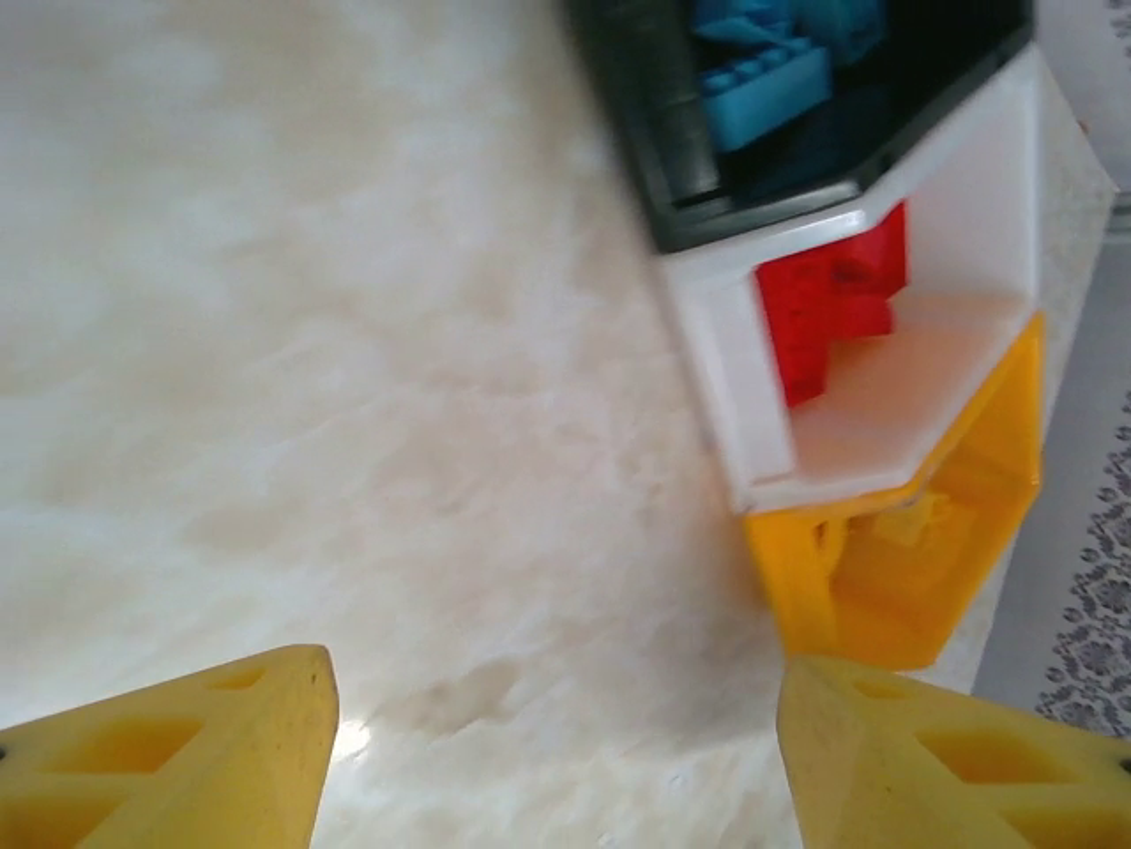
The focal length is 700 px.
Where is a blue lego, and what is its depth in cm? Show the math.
Pixel: (760, 92)
Endpoints: (754, 55), (781, 124)
Span in pixels = sqrt((781 - 754)**2 + (124 - 55)**2) = 74 px
Actual span ~ 2.6 cm
Depth = focal length * actual span / span in pixels = 700 * 2.6 / 74 = 24.6 cm
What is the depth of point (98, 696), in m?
0.179
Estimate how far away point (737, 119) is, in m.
0.237
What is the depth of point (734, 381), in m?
0.261
